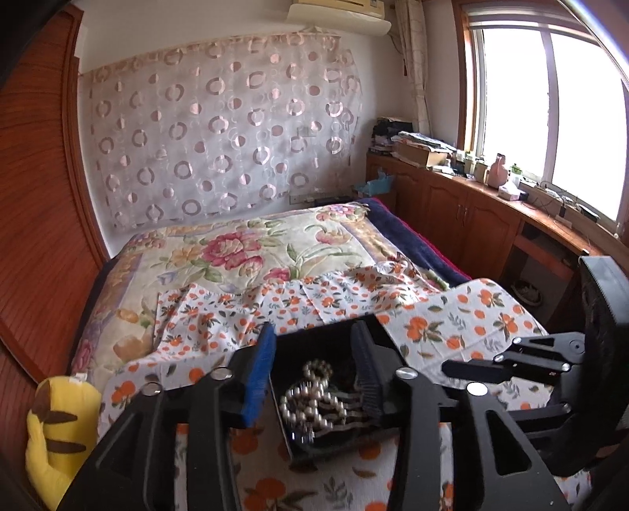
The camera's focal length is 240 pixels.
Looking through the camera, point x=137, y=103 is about 113.1 cm away.
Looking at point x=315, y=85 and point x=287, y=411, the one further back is point x=315, y=85.
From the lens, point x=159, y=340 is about 58.3 cm away.
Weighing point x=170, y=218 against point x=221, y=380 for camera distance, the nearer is point x=221, y=380.
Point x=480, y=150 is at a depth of 145.3 cm.
